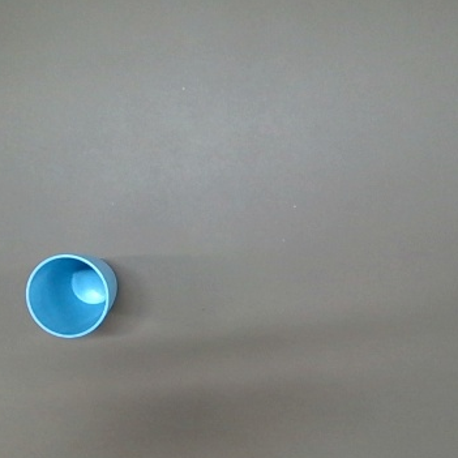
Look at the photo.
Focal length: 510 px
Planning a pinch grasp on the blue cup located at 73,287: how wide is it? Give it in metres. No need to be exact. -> About 0.08 m
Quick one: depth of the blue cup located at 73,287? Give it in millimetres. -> About 575 mm
